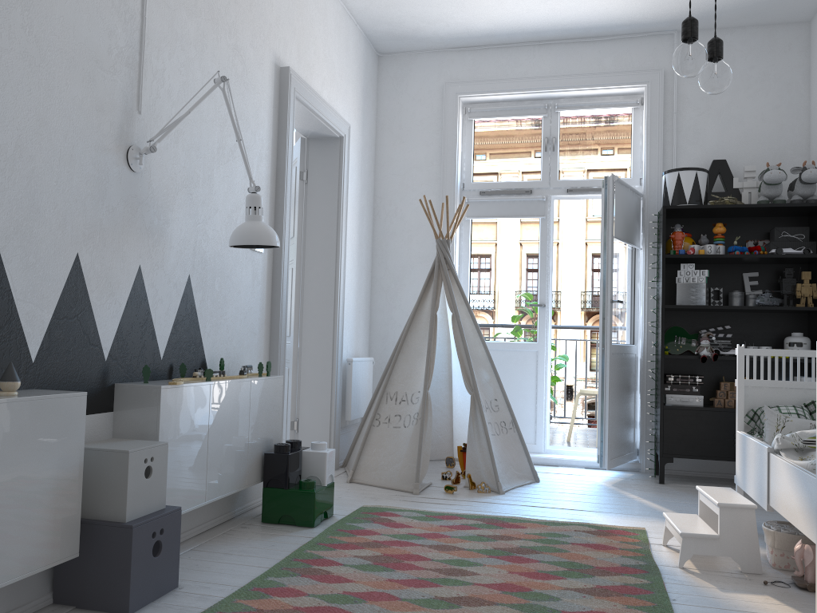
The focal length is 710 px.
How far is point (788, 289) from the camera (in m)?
4.251
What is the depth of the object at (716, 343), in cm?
443.7
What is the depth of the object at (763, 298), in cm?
427.1
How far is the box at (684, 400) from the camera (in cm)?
439.3
